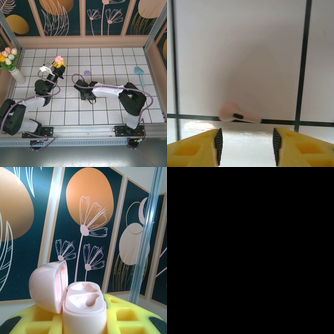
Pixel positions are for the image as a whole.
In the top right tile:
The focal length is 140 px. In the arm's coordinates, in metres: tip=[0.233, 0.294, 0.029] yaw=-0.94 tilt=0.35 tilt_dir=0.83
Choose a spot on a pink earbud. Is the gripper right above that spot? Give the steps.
Pink earbud: at (237, 115)
Spot straight below the gripper: (248, 123)
Error right in the image: about -0.008 m
Error up in the image: about 0.007 m
Image right, in the arm's axes = (cos(yaw), sin(yaw)) = (cos(-0.94), sin(-0.94)) = (0.590, -0.808)
Image up, in the arm's axes = (-sin(yaw), cos(yaw)) = (0.808, 0.590)
Move = error right * image right + error up * image up = -0.008 * (0.590, -0.808) + 0.007 * (0.808, 0.590) = (0.001, 0.011) m
New position = tip + move = (0.233, 0.294) + (0.001, 0.011) = (0.234, 0.305) m
Length of the move = sqrt(0.001^2 + 0.011^2) = 0.011 m
Lined up (within 0.02 m)? 0.011 < 0.02, so yes
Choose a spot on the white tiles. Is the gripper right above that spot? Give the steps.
White tiles: at (237, 52)
Spot straight below the gripper: (248, 123)
Error right in the image: about -0.008 m
Error up in the image: about 0.058 m
Image right, in the arm's axes = (cos(yaw), sin(yaw)) = (cos(-0.94), sin(-0.94)) = (0.590, -0.808)
Image up, in the arm's axes = (-sin(yaw), cos(yaw)) = (0.808, 0.590)
Move = error right * image right + error up * image up = -0.008 * (0.590, -0.808) + 0.058 * (0.808, 0.590) = (0.042, 0.041) m
New position = tip + move = (0.233, 0.294) + (0.042, 0.041) = (0.275, 0.335) m
Length of the move = sqrt(0.042^2 + 0.041^2) = 0.059 m
Lined up (within 0.02 m)? 0.059 >= 0.02, so no
